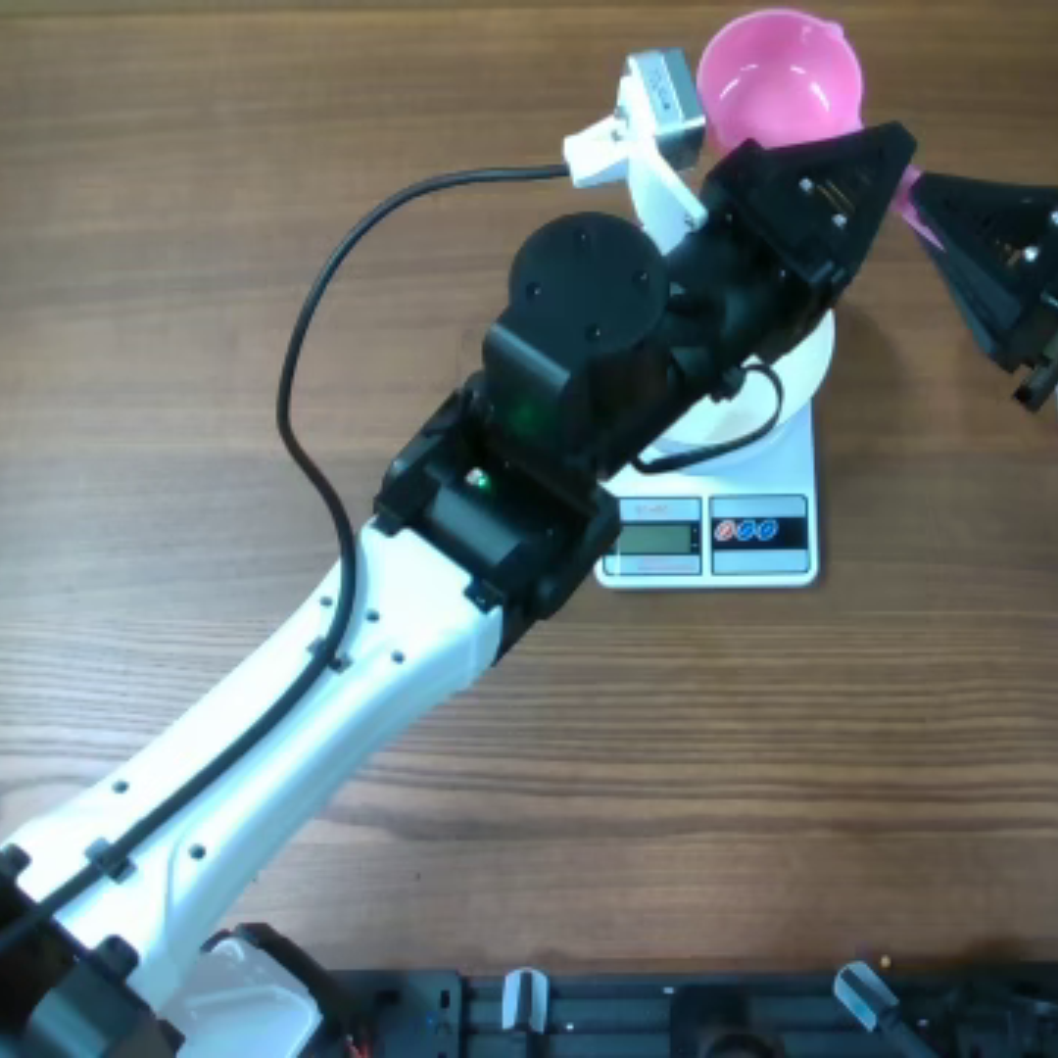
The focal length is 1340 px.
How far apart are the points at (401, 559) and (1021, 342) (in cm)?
27.6
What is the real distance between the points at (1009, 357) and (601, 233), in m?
0.212
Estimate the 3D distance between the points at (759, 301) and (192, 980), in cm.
37.4
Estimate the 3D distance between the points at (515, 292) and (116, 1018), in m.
0.259
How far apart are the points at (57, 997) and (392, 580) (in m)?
0.172
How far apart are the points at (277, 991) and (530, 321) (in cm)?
37.5
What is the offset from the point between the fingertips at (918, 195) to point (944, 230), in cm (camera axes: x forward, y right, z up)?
-1.8, 0.8, -2.0
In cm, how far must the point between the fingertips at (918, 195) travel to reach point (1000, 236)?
4.2
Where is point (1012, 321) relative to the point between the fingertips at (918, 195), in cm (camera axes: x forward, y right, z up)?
-3.3, 3.3, -6.1
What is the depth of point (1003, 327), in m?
0.585
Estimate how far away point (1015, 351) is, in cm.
57.8
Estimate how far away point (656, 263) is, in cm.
46.5
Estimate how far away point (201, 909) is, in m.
0.427
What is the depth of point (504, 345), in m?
0.457
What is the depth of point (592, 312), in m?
0.459
